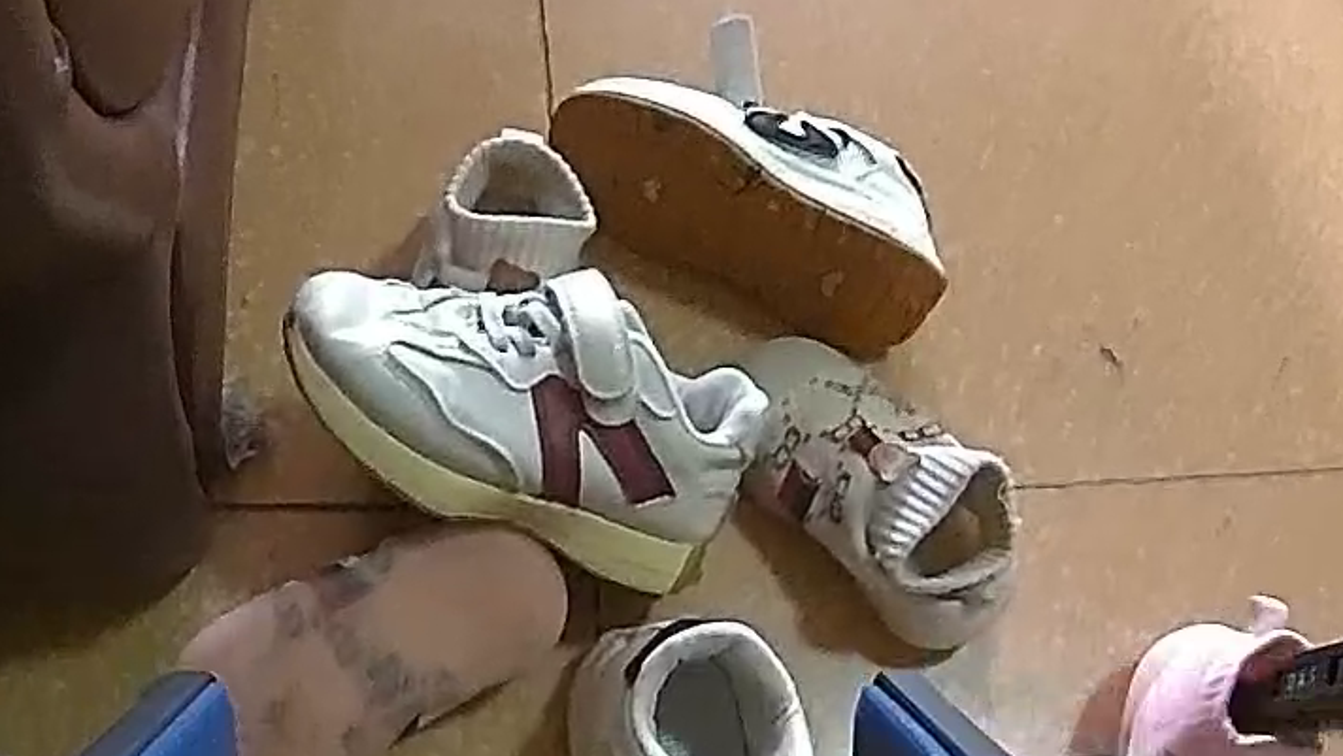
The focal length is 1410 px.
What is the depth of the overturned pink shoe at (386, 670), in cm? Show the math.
Real span ≈ 5.9 cm
Endpoints: (338, 562), (414, 732)
Span in the image = sqrt((414 - 338)^2 + (732 - 562)^2) = 186 px
Distance = focal length * real span / span in the image = 1410 * 5.9 / 186 = 44.7 cm
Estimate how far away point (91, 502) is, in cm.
39.4
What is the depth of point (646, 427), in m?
0.432
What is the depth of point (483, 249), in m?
0.485
